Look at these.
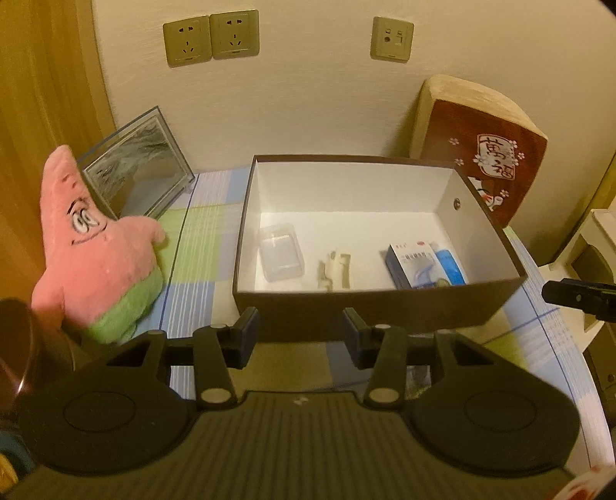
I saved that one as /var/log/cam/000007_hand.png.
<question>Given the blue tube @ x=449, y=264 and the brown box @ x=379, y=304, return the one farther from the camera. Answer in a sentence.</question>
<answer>The farther one is the blue tube.</answer>
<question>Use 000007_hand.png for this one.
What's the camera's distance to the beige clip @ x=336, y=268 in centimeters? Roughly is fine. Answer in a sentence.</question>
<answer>It's 42cm away.</answer>
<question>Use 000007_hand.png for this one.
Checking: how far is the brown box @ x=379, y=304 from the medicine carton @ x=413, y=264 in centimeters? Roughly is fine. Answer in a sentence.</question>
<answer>It comes to 14cm.</answer>
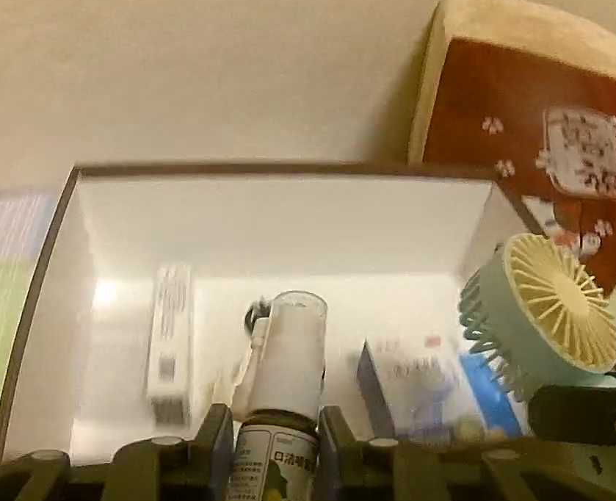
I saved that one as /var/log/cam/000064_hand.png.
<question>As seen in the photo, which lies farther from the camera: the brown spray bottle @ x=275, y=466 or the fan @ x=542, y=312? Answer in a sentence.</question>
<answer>The fan is more distant.</answer>
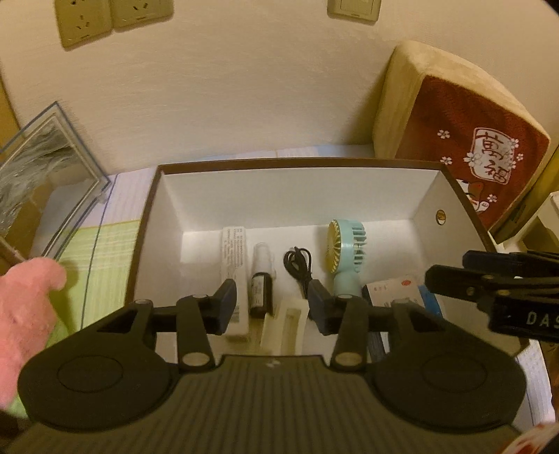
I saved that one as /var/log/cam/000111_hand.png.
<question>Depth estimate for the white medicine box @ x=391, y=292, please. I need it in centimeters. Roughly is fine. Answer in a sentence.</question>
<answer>Its depth is about 25cm.</answer>
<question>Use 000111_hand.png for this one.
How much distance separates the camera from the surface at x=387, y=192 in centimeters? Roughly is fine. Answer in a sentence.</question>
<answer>It's roughly 31cm from the lens.</answer>
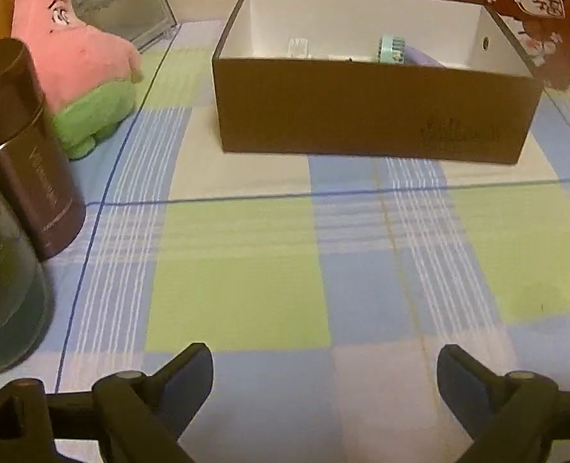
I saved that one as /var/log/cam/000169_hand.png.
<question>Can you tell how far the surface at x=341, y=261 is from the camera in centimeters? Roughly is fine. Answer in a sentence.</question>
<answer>It's about 42cm away.</answer>
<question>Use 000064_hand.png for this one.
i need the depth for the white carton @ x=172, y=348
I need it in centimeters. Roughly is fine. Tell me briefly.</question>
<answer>Looks like 35cm.</answer>
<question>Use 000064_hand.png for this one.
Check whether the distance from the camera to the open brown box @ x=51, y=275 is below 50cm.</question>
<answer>yes</answer>
